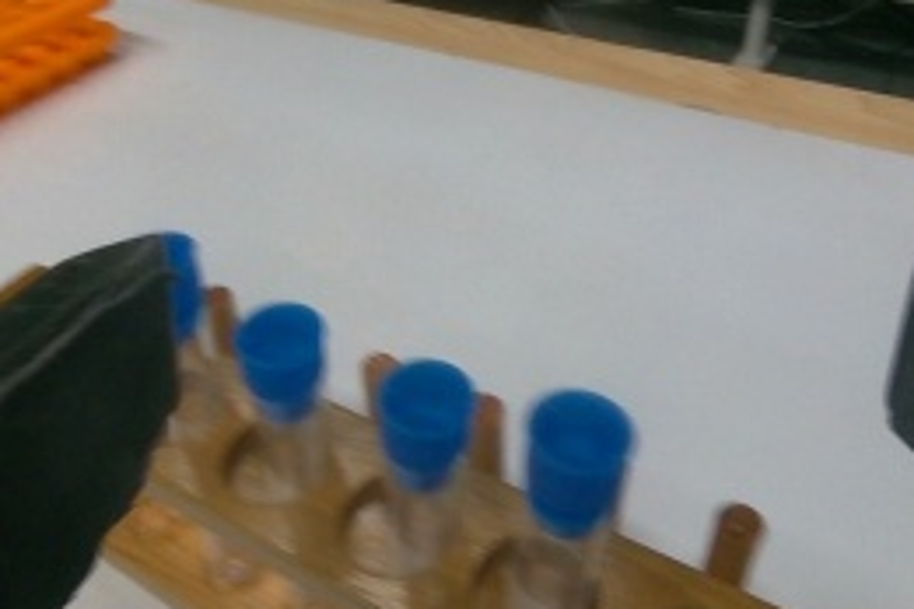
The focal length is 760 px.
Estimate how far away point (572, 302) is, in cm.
31.0
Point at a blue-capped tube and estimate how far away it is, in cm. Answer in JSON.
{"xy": [425, 393], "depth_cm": 12.7}
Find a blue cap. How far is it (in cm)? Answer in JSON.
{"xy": [576, 421], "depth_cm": 11.7}
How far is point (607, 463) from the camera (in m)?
0.110
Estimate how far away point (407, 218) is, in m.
0.359
